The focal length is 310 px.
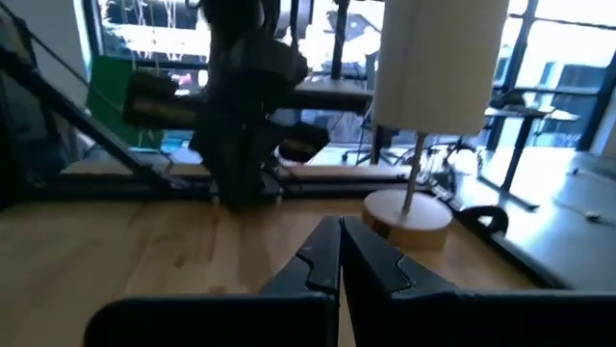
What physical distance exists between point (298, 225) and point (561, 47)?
14.151 feet

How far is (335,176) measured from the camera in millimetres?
673

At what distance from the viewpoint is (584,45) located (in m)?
3.478

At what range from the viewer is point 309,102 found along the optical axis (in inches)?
37.12

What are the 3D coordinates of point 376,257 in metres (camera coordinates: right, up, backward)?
(0.015, -0.020, -0.074)

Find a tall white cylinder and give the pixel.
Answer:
(438,66)

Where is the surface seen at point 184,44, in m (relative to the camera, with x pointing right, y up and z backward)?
(-1.125, 1.117, -2.696)

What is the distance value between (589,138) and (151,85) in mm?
5142

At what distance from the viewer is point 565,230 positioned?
8.149 feet

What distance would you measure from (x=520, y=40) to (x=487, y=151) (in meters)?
1.316

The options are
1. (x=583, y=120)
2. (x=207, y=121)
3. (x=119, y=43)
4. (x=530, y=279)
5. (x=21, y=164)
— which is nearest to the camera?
(x=207, y=121)

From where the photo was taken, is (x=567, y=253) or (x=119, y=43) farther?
(x=119, y=43)

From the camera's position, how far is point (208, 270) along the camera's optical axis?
381 mm

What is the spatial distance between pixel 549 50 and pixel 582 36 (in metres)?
0.386

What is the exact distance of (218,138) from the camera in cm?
26.6

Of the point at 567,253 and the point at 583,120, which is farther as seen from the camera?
the point at 583,120

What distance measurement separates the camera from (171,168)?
2.188ft

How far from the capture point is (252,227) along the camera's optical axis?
0.479 m
